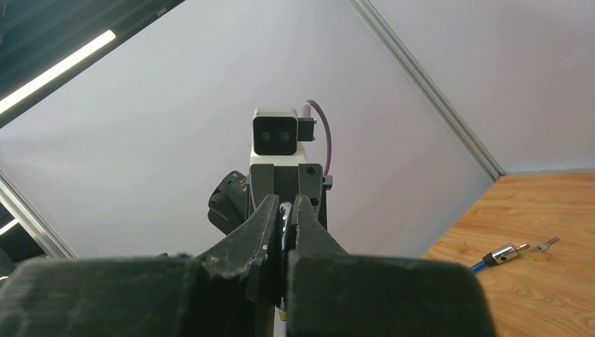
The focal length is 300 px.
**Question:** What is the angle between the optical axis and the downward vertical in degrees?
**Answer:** 87

